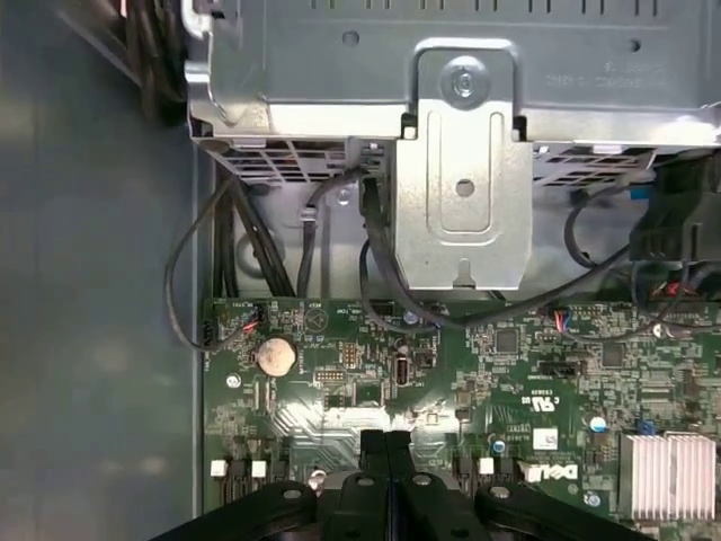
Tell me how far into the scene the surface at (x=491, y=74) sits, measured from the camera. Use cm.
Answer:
Approximately 15 cm
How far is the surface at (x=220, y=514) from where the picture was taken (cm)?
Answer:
Approximately 9 cm
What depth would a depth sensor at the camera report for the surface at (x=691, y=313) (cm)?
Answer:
Approximately 24 cm
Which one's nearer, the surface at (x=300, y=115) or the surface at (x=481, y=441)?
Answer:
The surface at (x=300, y=115)
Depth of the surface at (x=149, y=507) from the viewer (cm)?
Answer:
Approximately 18 cm
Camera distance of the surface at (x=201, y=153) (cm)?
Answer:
Approximately 23 cm
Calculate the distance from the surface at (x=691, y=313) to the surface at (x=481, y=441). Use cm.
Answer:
Approximately 13 cm
